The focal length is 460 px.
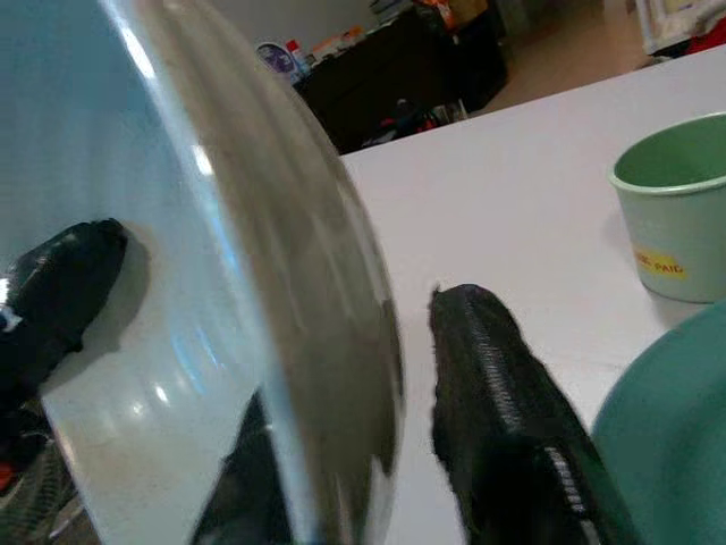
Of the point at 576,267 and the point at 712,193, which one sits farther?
the point at 576,267

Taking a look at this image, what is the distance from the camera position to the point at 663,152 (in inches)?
10.89

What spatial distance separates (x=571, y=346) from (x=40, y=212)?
0.272 metres

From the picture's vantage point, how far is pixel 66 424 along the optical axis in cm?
15.2

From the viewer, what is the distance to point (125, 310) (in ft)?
0.504

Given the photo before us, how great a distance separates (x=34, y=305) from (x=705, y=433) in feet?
0.842

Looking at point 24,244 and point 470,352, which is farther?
point 24,244

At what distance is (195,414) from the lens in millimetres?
144

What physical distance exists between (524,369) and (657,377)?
179mm

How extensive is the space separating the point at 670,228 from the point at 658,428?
0.103m

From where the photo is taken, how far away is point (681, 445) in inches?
7.40

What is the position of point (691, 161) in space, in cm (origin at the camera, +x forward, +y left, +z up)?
(27.3, -20.1, 6.4)

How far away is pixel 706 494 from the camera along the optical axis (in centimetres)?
17.8

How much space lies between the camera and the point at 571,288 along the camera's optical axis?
31.7 centimetres

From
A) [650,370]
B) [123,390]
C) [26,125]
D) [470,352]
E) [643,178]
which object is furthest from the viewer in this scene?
[643,178]

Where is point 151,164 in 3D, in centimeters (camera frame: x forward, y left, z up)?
(12.4, 5.7, 2.8)

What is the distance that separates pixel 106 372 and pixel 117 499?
0.040 meters

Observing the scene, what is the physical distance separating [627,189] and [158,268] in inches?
9.20

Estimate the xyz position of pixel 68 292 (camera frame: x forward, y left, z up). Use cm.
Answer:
(14.3, 9.1, -0.8)

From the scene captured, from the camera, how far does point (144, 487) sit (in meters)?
0.145

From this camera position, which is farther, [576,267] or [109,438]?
[576,267]

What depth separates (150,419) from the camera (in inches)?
5.93

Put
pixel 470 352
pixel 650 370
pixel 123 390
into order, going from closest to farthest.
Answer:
pixel 470 352 < pixel 123 390 < pixel 650 370
